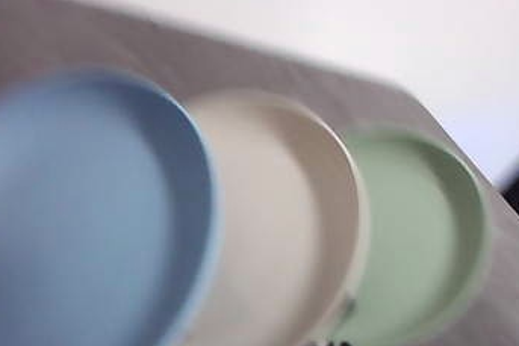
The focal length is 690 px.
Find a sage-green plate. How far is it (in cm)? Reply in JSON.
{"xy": [428, 210], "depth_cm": 58.4}
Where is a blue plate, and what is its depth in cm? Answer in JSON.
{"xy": [68, 197], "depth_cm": 38.3}
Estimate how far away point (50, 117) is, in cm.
39.4
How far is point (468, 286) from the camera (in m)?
0.54
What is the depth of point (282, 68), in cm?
98.7
